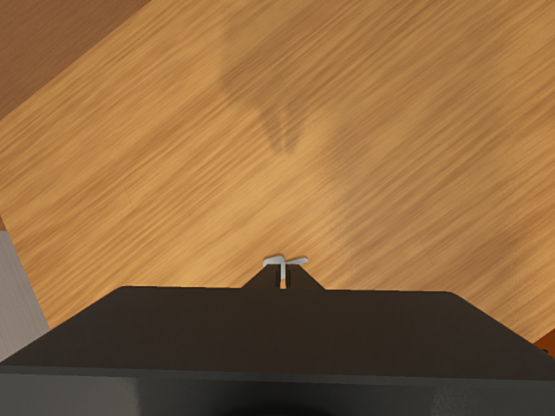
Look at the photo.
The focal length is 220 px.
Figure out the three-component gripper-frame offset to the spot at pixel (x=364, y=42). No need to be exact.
10 cm right, 23 cm up and 15 cm forward in the gripper frame.
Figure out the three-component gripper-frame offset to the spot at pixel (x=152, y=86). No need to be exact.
18 cm left, 19 cm up and 17 cm forward in the gripper frame.
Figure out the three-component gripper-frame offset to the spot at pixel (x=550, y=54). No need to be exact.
29 cm right, 19 cm up and 12 cm forward in the gripper frame.
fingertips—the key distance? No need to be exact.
Estimated at 10 cm.
